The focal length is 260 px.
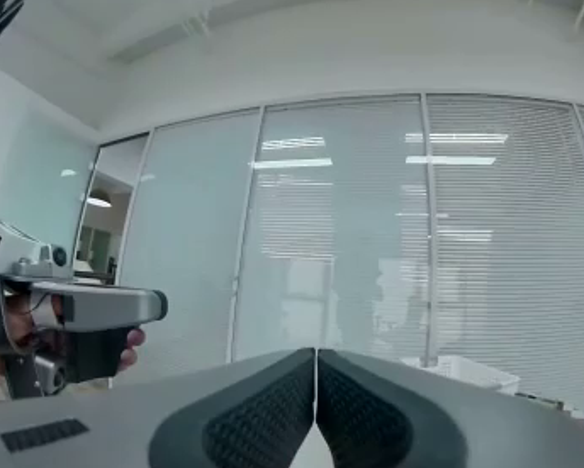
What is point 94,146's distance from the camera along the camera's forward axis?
2.461m

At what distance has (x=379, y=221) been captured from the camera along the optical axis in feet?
4.440

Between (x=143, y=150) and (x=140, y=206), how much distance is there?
64.7cm

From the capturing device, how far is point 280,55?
188.4 cm

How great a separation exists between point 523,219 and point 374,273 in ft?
2.949

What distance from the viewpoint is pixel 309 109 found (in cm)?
167.3

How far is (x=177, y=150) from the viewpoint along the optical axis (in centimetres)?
197.9

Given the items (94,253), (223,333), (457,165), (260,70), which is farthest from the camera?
(94,253)

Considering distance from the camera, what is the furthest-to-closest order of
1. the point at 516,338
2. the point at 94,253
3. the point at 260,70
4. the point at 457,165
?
the point at 94,253
the point at 260,70
the point at 457,165
the point at 516,338

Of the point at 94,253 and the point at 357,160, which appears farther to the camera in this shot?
the point at 94,253

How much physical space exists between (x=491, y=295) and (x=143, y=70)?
12.925 ft

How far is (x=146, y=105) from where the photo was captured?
7.625ft

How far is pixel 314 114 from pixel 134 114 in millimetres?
1993

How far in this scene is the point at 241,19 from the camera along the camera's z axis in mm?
2228

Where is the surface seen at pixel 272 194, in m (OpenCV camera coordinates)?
(-0.125, -0.251, 1.605)

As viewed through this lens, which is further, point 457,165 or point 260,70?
point 260,70

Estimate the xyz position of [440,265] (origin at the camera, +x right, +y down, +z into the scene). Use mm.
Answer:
(764, 167, 1185)

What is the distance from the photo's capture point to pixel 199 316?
156.6 centimetres

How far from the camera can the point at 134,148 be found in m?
2.295

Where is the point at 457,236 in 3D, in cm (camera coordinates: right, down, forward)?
(87.1, 1.7, 118.6)

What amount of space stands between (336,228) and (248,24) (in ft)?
7.575

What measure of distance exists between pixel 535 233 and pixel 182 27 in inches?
145.42

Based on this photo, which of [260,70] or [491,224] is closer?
[491,224]
